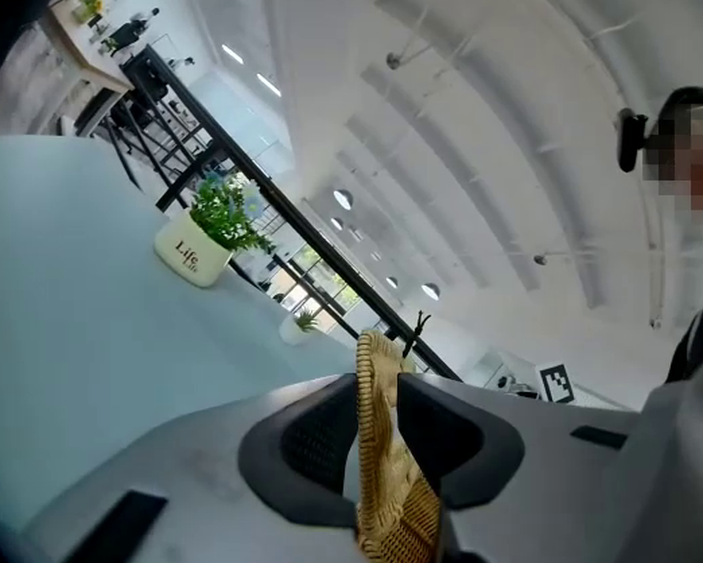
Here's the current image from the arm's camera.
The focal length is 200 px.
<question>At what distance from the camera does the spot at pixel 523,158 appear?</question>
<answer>179.4 cm.</answer>
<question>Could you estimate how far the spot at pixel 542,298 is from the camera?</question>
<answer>338.0 cm.</answer>
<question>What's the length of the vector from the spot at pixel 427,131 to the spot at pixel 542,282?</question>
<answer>371.5 cm.</answer>
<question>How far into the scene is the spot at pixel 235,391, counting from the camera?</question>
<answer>21.3 cm.</answer>
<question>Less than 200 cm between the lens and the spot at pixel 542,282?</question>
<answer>No.</answer>
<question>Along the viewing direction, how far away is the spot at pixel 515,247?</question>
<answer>321.9 cm.</answer>
